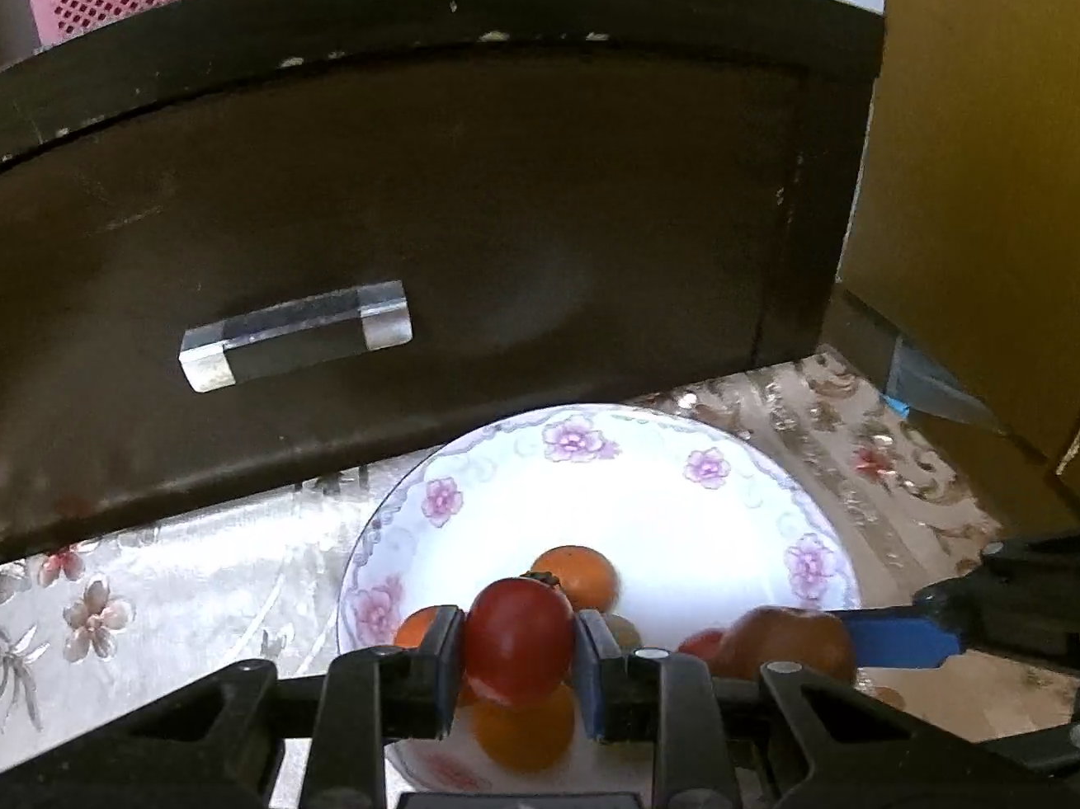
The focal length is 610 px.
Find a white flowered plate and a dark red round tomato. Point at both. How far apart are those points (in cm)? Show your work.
White flowered plate: pixel (708, 533), depth ≈ 24.2 cm
Dark red round tomato: pixel (520, 619), depth ≈ 14.0 cm
Offset across the image ≈ 7.9 cm
Depth offset = 24.2 - 14.0 = 10.2 cm
Straight-line distance = √(offset across the image² + depth offset²) = √(7.9² + 10.2²) = 12.9 cm
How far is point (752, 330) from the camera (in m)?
0.299
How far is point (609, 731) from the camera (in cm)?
10.4
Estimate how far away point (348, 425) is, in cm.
26.8
